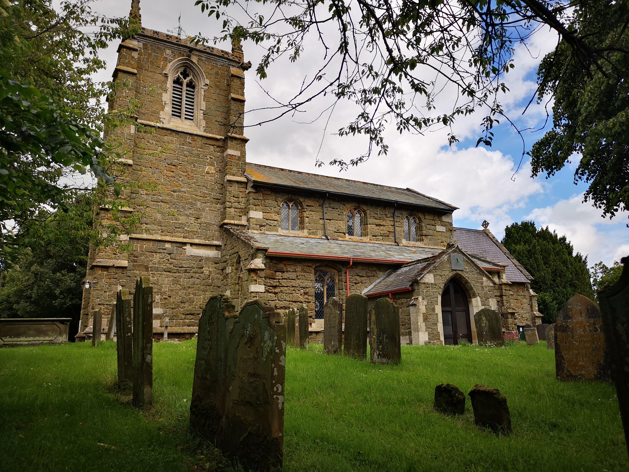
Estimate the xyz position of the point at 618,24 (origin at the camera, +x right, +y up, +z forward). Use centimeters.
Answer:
(385, 267, 506)

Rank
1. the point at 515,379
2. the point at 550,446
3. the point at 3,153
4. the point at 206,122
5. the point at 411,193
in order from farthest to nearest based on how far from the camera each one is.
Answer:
the point at 411,193 → the point at 206,122 → the point at 515,379 → the point at 3,153 → the point at 550,446

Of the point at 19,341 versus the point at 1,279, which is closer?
the point at 19,341

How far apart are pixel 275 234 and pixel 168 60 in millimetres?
9043

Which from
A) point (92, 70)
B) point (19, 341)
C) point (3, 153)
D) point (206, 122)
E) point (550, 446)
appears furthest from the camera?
point (206, 122)

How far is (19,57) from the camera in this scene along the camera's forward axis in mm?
6477

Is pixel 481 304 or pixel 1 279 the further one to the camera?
pixel 1 279

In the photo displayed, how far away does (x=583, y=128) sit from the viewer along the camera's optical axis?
14664 mm

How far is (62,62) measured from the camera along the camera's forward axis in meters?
9.13

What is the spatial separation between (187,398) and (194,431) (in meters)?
1.37

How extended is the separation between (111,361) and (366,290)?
10033 mm

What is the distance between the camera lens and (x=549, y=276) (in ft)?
94.9

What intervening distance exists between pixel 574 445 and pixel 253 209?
47.6 ft

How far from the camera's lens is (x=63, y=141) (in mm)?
3863

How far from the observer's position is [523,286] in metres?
21.7

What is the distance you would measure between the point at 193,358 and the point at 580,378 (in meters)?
7.29

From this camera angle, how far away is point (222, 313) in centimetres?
459

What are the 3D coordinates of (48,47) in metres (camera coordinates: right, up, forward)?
(-6.18, 4.37, 9.29)

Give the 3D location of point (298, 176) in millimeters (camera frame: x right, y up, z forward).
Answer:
(-838, 3050, 20359)

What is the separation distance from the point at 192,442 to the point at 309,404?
5.42 ft

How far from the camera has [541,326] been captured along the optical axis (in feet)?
61.3

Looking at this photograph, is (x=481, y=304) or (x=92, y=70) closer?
(x=92, y=70)

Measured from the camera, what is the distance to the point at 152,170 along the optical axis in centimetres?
1622
